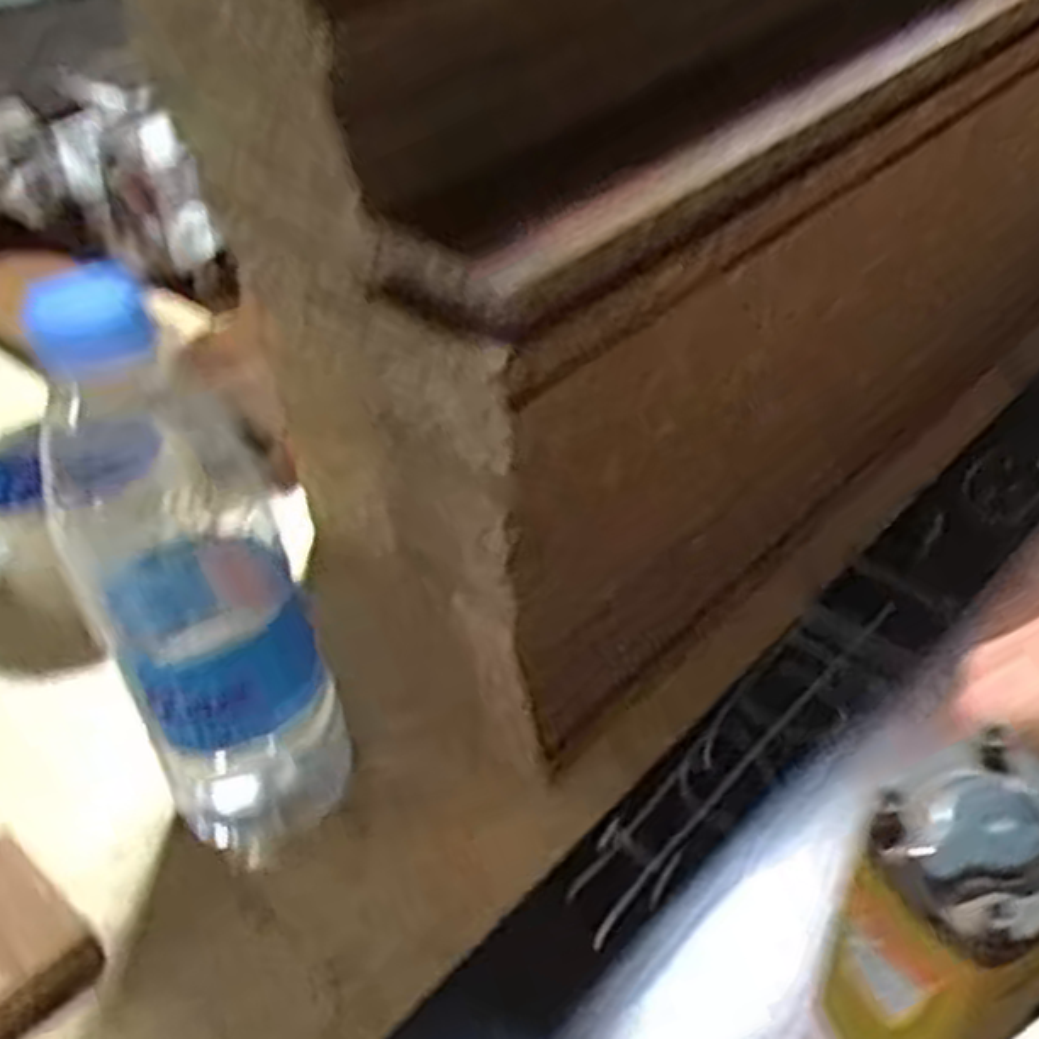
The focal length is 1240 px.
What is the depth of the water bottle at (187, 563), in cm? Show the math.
Edge pixels: (65, 270), (293, 834)
Physical size ≈ 19.7 cm
Size in the image = √((293 - 65)² + (834 - 270)²) = 608 px
Depth = focal length × physical size / size in the image = 1240 × 19.7 / 608 = 40.2 cm
